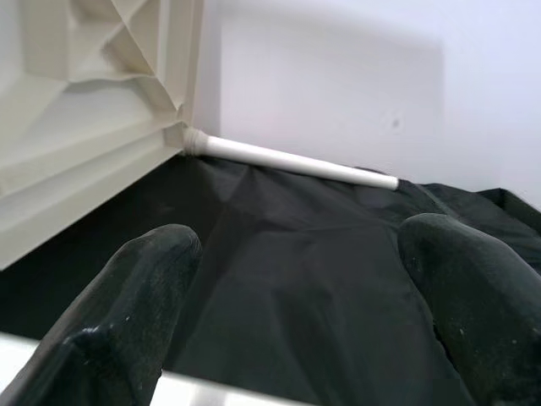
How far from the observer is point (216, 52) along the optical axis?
51.4 centimetres

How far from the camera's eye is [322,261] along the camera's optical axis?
345 millimetres

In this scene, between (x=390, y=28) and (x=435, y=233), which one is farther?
(x=390, y=28)

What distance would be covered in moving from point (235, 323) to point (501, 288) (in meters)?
0.199

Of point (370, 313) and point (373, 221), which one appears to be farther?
point (373, 221)

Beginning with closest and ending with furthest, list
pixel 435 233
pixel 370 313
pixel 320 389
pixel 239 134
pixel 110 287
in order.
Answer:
pixel 110 287 < pixel 435 233 < pixel 320 389 < pixel 370 313 < pixel 239 134

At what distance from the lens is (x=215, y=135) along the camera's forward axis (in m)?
0.577

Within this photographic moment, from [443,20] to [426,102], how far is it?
0.115m

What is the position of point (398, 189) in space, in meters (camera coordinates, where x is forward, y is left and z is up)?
(0.545, -0.204, 0.016)

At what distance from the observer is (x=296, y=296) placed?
0.922 feet

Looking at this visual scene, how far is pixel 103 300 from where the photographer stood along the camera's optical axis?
0.063 m

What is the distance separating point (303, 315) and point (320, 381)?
0.061 meters

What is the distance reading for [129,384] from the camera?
64mm

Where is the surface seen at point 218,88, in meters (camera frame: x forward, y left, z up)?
(0.540, 0.083, 0.175)

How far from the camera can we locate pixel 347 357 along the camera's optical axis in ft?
0.733

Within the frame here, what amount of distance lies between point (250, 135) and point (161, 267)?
514 millimetres

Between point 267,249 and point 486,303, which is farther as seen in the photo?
point 267,249

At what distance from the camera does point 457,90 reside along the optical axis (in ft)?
1.727

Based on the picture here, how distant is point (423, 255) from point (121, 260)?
74 millimetres

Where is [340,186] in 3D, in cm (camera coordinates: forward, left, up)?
(52.5, -10.7, 1.9)

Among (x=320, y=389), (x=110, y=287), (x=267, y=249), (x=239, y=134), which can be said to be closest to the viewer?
(x=110, y=287)

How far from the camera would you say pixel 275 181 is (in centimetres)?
50.5

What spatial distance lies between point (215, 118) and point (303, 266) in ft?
1.086
